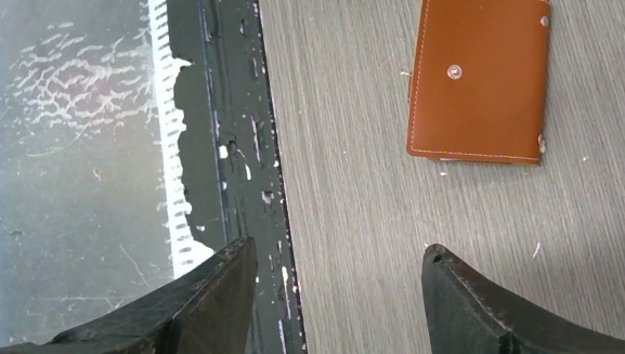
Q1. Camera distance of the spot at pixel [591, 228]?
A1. 0.260 m

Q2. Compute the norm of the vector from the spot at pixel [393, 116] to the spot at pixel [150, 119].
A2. 0.250 m

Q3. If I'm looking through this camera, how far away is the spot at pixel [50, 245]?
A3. 0.528 m

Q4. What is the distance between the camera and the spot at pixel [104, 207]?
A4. 0.487 m

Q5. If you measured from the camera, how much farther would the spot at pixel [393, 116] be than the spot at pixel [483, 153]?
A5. 0.060 m

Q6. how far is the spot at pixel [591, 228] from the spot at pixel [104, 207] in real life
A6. 0.436 m

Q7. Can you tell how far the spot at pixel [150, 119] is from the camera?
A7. 0.465 m

